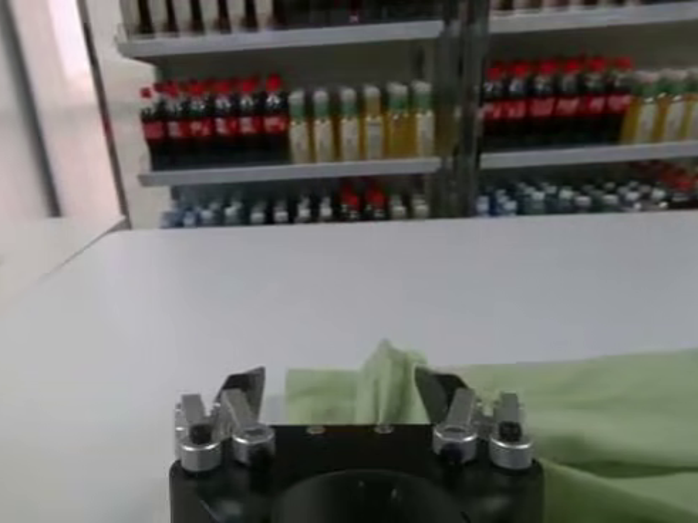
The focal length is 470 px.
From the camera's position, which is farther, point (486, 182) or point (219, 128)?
point (486, 182)

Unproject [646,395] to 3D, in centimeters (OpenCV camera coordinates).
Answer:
(17.2, 7.8, 28.4)

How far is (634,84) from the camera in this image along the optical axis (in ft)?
4.51

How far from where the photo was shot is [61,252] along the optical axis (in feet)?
1.74

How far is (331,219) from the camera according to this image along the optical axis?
145.0 cm

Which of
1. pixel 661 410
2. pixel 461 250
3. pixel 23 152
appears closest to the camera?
pixel 661 410

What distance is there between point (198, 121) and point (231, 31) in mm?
258

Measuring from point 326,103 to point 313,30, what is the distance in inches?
7.51

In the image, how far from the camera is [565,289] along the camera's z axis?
42.7cm

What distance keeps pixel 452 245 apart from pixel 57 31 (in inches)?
82.88

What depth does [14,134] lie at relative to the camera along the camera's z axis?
187.3 cm

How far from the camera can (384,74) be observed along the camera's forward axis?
5.211ft

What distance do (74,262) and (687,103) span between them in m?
1.58

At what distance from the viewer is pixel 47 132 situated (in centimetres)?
197.4

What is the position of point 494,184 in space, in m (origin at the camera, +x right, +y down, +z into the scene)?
(0.486, -0.261, 1.630)

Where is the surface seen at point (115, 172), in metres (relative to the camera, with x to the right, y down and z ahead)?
(-0.653, -0.249, 1.264)

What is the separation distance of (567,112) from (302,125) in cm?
75.2

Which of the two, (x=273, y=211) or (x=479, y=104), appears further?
(x=273, y=211)

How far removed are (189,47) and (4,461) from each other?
125.0cm

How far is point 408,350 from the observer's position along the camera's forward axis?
1.124ft

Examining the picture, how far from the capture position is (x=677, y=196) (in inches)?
57.39

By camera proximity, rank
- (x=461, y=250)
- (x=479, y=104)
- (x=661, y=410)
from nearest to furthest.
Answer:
1. (x=661, y=410)
2. (x=461, y=250)
3. (x=479, y=104)
